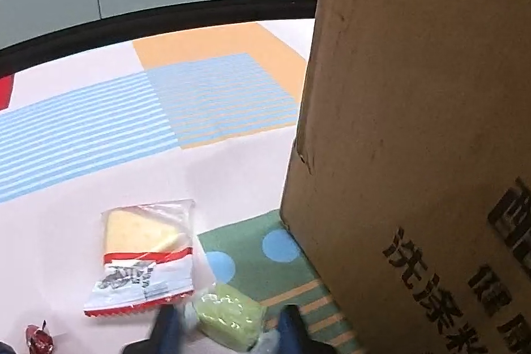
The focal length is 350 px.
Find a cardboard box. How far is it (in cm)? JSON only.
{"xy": [479, 192], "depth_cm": 5.3}
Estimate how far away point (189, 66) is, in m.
0.246
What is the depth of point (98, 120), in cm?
20.4
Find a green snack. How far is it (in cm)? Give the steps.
Location: (228, 315)
Opposite edges: (195, 296), (259, 335)
Apparent size = sqrt((259 - 195)^2 + (335 - 296)^2) = 75 px
Real size: about 2.6 cm
Depth = focal length * real size / apparent size = 350 * 2.6 / 75 = 12.1 cm
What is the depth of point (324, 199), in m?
0.112
